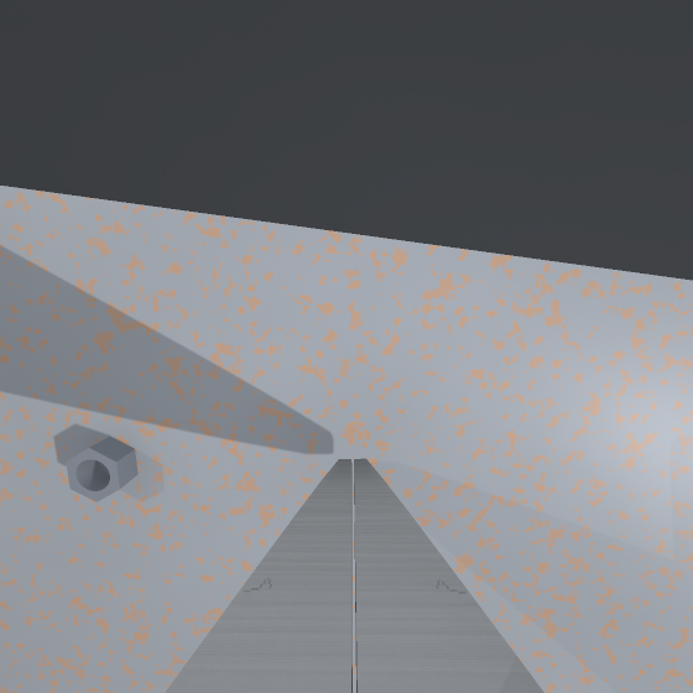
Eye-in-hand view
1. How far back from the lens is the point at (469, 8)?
3.2 inches
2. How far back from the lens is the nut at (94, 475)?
4.0 inches
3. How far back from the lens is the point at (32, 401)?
4.0 inches
